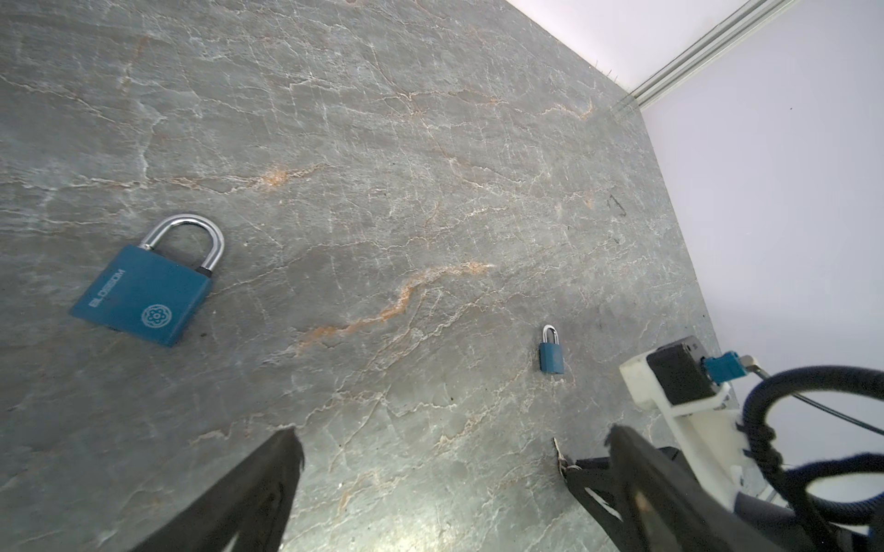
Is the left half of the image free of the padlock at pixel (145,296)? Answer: no
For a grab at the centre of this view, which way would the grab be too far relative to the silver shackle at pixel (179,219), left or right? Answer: right
